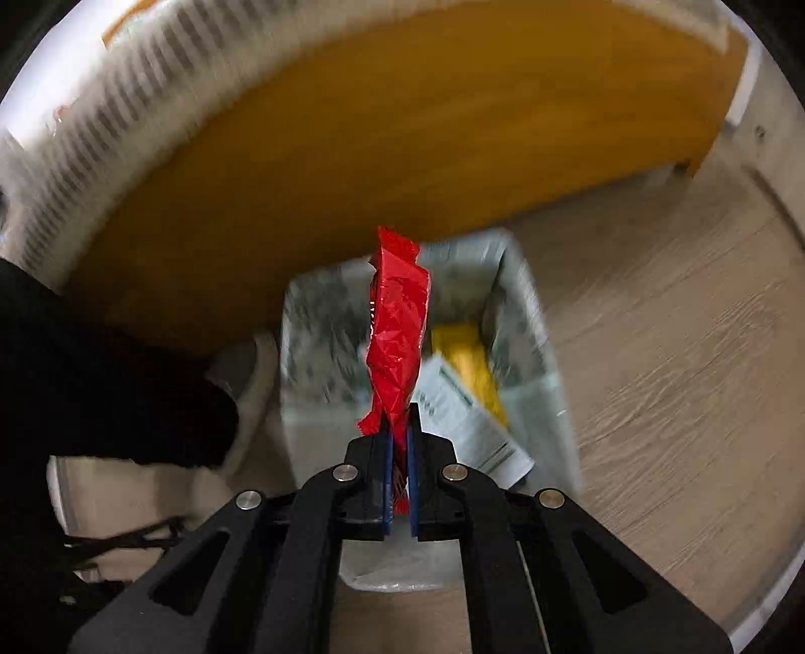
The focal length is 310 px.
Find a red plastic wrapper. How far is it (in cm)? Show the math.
Pixel: (401, 284)
Edges: (368, 368), (418, 372)
Apparent size = √((418 − 368)² + (372 − 368)²) = 50 px
True size ≈ 1.8 cm
Distance = focal length × true size / apparent size = 310 × 1.8 / 50 = 11.2 cm
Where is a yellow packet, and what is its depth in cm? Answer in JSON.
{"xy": [457, 341], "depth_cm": 35.4}
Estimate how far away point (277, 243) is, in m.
0.283
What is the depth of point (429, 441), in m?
0.095
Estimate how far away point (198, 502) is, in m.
0.438
